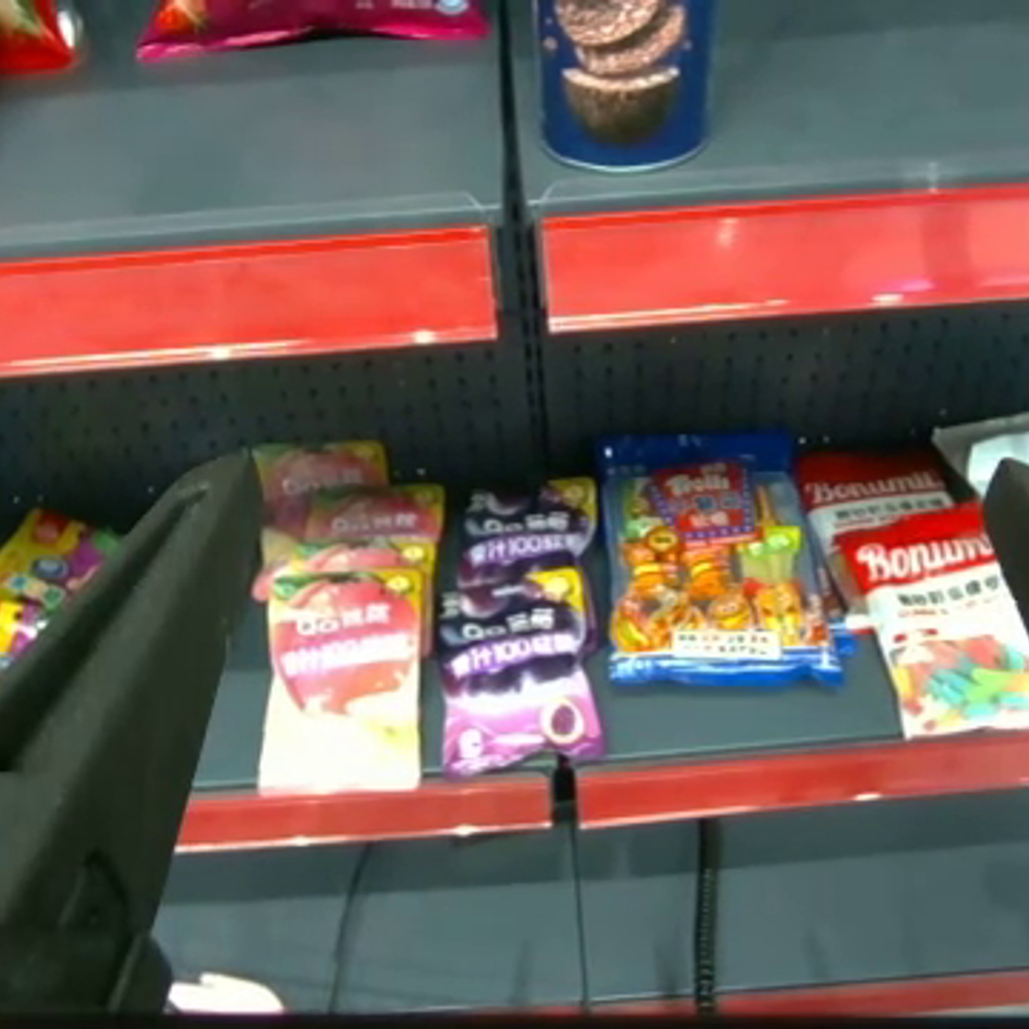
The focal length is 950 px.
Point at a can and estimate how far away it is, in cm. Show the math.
Position in the image: (627, 47)
Opposite edges: (541, 85), (707, 85)
Size in the image = 707 - 541 = 166 px
Real size ≈ 6.5 cm
Depth = focal length · real size / size in the image = 950 · 6.5 / 166 = 37.2 cm
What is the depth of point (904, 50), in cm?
44.3
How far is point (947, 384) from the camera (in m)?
0.837
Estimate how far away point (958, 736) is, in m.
0.663
